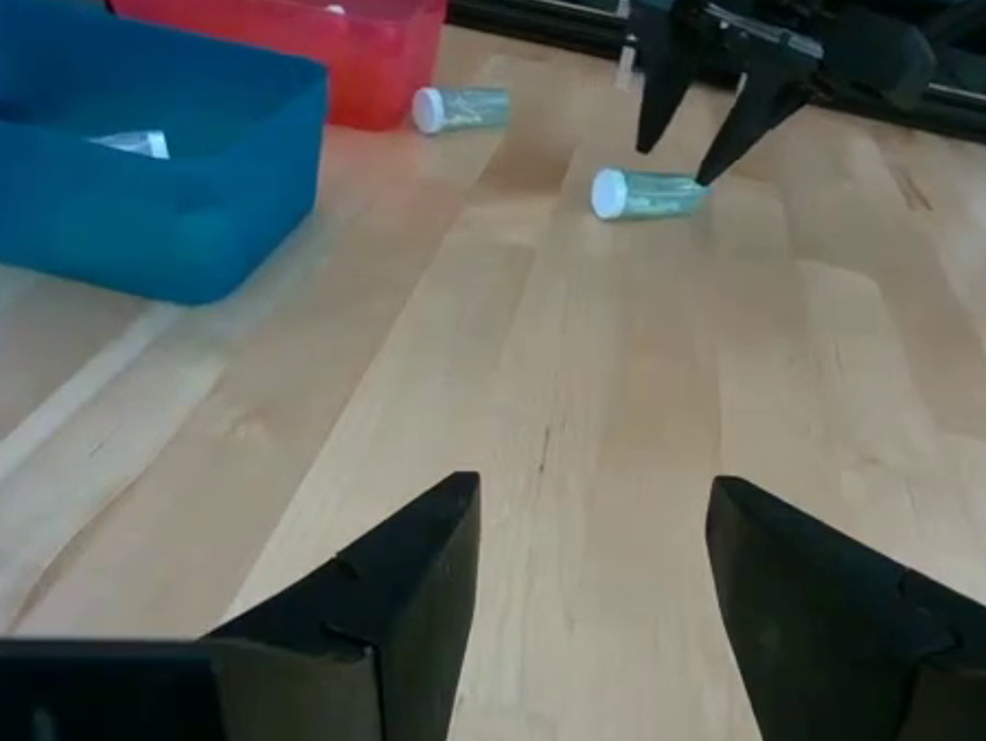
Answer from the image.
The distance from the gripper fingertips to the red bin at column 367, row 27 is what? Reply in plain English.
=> Measured from the fingertips, the red bin at column 367, row 27 is 38.9cm away.
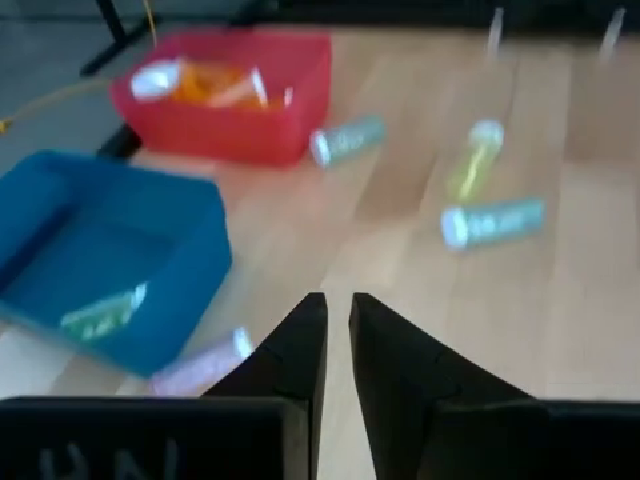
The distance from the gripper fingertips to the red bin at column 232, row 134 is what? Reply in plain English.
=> Measured from the fingertips, the red bin at column 232, row 134 is 29.1cm away.
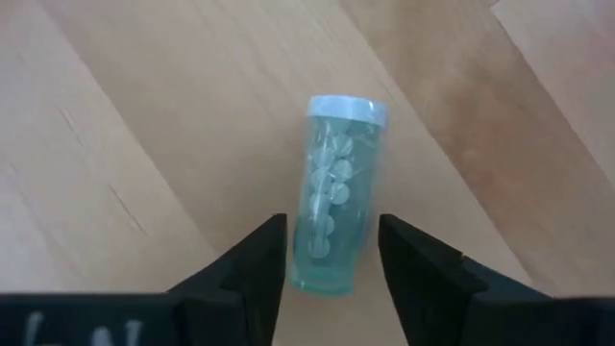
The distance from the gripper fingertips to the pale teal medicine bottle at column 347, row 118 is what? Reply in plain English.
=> Measured from the fingertips, the pale teal medicine bottle at column 347, row 118 is 3.8cm away.
